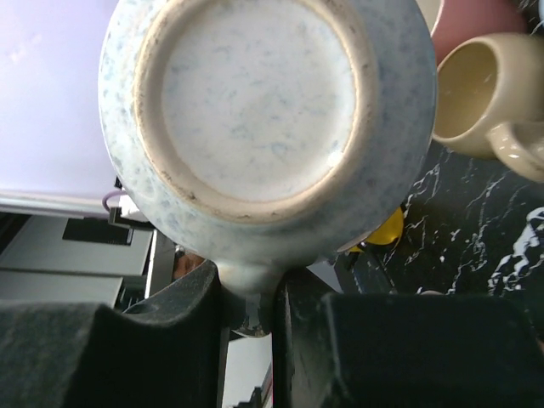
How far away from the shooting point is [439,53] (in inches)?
12.07

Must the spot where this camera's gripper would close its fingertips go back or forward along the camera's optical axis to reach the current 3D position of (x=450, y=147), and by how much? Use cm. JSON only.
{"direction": "forward", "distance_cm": 14.0}

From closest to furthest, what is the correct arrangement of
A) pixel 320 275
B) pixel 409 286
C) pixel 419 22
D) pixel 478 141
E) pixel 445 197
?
pixel 419 22 → pixel 478 141 → pixel 445 197 → pixel 409 286 → pixel 320 275

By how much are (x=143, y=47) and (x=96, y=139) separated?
892mm

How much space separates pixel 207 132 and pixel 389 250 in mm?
472

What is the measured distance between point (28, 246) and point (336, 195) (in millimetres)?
3723

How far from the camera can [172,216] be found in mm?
91

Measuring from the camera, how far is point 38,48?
2.331 feet

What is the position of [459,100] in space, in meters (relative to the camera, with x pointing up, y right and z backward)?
(0.100, 0.175, -0.310)

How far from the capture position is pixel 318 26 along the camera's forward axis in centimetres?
7.1

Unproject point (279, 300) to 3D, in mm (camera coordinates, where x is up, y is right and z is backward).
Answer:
(-22, 2, -78)

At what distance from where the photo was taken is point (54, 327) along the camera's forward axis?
0.031 m

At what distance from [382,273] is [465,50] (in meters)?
0.334

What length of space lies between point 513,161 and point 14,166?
108.9 centimetres

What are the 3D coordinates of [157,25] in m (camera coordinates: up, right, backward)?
(0.042, -0.027, -0.076)

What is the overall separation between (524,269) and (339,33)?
320 mm

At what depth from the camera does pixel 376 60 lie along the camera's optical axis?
7.2 cm

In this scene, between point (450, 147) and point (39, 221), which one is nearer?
point (450, 147)

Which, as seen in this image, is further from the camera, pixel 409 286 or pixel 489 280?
pixel 409 286

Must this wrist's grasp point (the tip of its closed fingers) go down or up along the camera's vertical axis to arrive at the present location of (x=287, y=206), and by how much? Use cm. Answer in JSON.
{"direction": "up", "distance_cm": 1.7}

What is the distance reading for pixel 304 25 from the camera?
0.235ft

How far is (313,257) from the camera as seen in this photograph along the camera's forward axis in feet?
0.317

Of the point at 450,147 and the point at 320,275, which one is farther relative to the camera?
the point at 320,275

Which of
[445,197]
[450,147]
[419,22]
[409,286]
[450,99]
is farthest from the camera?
[409,286]

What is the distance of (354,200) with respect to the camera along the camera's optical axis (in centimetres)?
8.3

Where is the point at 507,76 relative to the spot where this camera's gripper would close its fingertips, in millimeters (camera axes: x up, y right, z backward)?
(109, 174, -85)

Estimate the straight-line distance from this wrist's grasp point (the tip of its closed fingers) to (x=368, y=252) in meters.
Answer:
0.456
